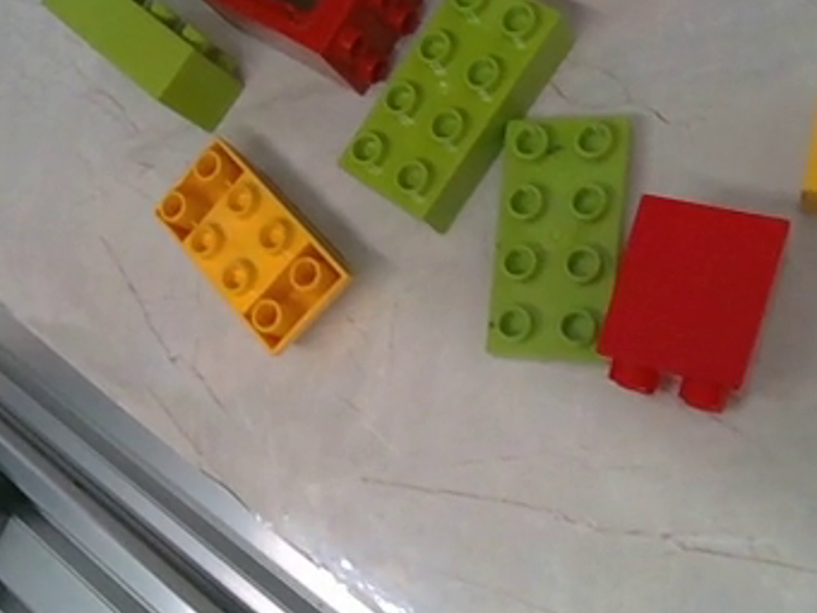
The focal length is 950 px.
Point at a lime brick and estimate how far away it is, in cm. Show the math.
Location: (142, 39)
Opposite edges: (122, 70), (167, 10)
Size in the image = √((167 − 122)² + (70 − 10)²) = 75 px
Real size ≈ 2.2 cm
Depth = focal length × real size ÷ size in the image = 950 × 2.2 ÷ 75 = 27.9 cm
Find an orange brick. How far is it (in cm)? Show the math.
Location: (253, 243)
Opposite edges: (211, 282), (290, 208)
Size in the image = √((290 − 211)² + (282 − 208)²) = 108 px
Real size ≈ 3.1 cm
Depth = focal length × real size ÷ size in the image = 950 × 3.1 ÷ 108 = 27.3 cm
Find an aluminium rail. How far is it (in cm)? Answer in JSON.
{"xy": [181, 568], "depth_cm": 29.5}
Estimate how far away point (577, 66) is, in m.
0.26
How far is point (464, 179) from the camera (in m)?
0.26
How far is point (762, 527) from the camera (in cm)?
22.3
